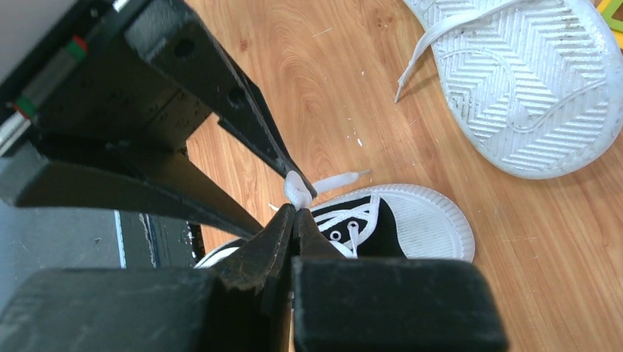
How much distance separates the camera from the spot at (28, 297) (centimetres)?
The distance between the lens and the spot at (28, 297) is 3.2 cm.

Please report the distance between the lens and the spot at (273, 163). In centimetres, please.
The z-distance from the camera to the spot at (273, 163) is 15.8 cm.

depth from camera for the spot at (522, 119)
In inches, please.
Seen from the camera, the spot at (522, 119) lies at a depth of 8.3 in.

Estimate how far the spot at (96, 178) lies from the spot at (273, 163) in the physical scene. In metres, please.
In the real scene, the spot at (273, 163) and the spot at (96, 178) are separated by 0.075 m, point to point.

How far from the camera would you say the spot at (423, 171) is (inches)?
The depth of the spot at (423, 171) is 10.9 in.

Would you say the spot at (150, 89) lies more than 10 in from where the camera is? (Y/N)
N

